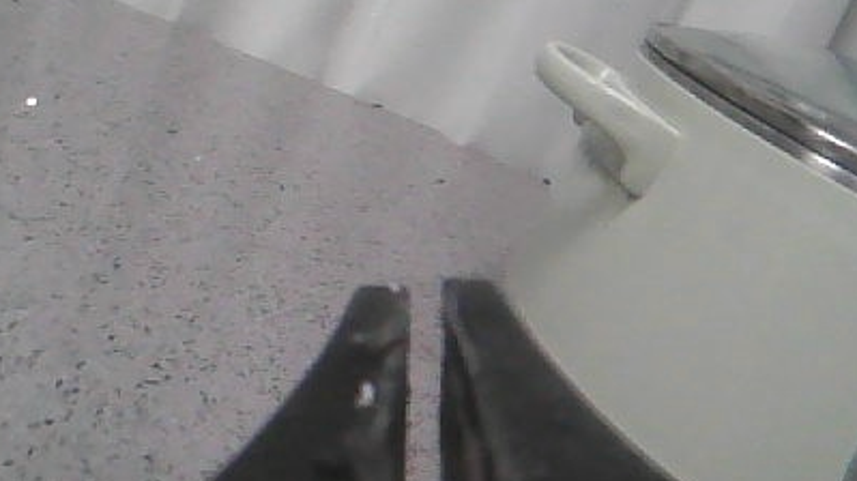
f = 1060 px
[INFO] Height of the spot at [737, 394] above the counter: 3.0 inches
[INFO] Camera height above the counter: 7.0 inches
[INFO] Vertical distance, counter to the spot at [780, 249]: 4.6 inches
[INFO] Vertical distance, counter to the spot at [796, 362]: 3.6 inches
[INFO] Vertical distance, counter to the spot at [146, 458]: 0.0 inches
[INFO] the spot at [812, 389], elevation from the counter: 3.5 inches
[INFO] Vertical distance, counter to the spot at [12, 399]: 0.0 inches
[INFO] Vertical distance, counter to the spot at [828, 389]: 3.6 inches
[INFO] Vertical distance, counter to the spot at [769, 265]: 4.4 inches
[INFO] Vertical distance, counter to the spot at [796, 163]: 5.5 inches
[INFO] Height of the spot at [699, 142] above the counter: 5.1 inches
